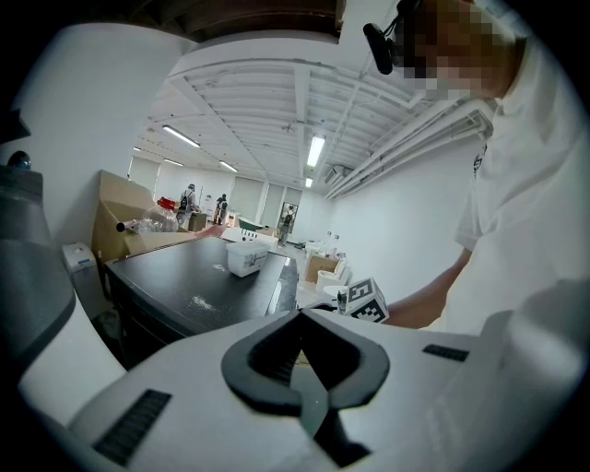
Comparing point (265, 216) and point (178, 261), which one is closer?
point (178, 261)

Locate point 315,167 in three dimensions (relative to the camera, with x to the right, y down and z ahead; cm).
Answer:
(51.4, -187.6, 345.4)

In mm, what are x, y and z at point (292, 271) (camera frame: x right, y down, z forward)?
(-16, 146, 585)

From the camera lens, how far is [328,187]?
417.2 cm

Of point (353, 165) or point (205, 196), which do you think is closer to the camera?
point (353, 165)

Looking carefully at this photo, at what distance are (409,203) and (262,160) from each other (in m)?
4.206

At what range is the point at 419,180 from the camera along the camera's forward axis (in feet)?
4.321

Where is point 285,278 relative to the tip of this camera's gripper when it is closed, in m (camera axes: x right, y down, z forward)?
(-0.049, 0.099, 0.385)

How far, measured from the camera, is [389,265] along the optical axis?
1.660 meters

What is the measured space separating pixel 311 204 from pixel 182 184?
15.577 ft

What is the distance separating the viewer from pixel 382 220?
6.799 ft

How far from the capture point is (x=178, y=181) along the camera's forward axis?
4.039m

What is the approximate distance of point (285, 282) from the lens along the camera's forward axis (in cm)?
47.1

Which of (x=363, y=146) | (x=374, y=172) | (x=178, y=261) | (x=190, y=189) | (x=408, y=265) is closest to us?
(x=178, y=261)

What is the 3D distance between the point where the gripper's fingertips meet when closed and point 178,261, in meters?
0.472

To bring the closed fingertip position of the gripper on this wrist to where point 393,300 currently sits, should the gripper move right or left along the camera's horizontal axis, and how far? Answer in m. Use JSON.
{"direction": "right", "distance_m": 1.164}

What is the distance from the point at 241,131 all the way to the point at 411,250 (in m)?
3.755

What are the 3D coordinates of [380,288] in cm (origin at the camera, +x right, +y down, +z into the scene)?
(117.8, 71.4, 171.9)

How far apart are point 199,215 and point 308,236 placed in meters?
3.456

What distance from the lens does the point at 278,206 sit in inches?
176.45

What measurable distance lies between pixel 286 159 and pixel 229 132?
5.439 feet

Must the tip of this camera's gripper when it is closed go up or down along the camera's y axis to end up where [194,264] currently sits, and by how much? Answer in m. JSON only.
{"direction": "down", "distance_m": 0.034}

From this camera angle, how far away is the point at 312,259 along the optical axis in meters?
3.081

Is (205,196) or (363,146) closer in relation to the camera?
(363,146)

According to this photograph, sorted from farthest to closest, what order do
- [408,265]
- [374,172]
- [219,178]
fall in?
[219,178] → [374,172] → [408,265]

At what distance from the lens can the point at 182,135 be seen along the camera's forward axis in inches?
90.61

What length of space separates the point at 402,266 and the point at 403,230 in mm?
479
